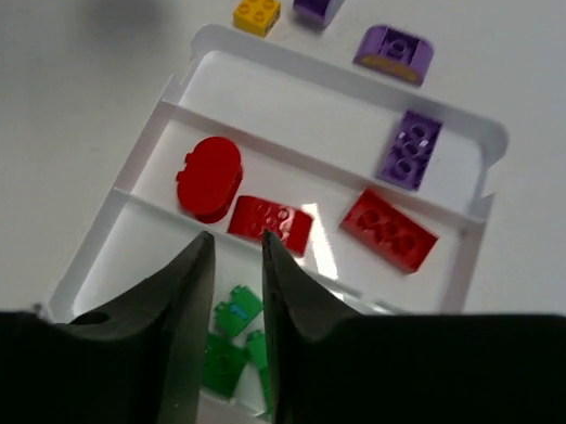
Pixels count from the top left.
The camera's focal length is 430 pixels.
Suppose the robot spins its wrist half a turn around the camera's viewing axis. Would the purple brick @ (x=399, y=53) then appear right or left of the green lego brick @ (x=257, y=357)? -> left
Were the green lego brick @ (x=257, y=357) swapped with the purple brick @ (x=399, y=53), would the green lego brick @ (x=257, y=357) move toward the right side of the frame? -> yes
